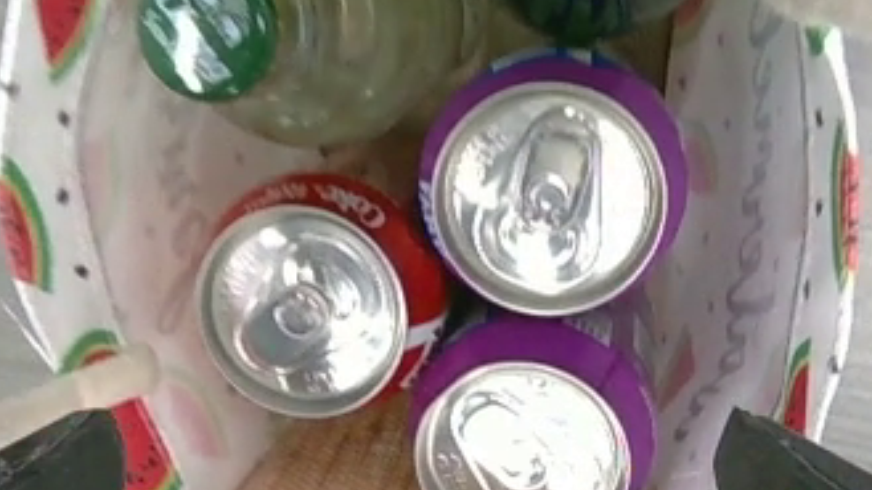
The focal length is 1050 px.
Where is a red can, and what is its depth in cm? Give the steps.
Position in the image: (324, 287)
Edge pixels: (265, 407), (374, 189)
Apparent span = sqrt((374 - 265)^2 + (407 - 189)^2) = 244 px
Actual span: about 6.2 cm
Distance from the camera = focal length * actual span / apparent span = 1050 * 6.2 / 244 = 26.7 cm
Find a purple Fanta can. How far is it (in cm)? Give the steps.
Position in the image: (555, 162)
Edge pixels: (422, 182), (685, 182)
Apparent span = 685 - 422 = 263 px
Actual span: about 6.1 cm
Distance from the camera = focal length * actual span / apparent span = 1050 * 6.1 / 263 = 24.4 cm
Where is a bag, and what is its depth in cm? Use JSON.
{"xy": [112, 176], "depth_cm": 27.3}
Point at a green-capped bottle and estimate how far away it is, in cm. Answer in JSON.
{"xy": [314, 11], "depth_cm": 20.1}
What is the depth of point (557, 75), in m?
0.236
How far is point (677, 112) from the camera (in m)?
0.318
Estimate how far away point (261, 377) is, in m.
0.264
